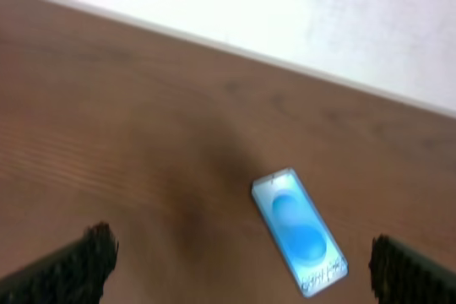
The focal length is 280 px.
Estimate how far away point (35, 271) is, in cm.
6.6
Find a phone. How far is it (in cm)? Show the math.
Pixel: (312, 254)
Opposite edges: (271, 175), (328, 285)
Size in the image = √((328 − 271)² + (285 − 175)²) = 124 px
Actual size ≈ 16.0 cm
Distance from the camera = focal length × actual size ÷ size in the image = 280 × 16.0 ÷ 124 = 36.1 cm
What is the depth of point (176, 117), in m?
0.434
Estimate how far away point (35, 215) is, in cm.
31.6
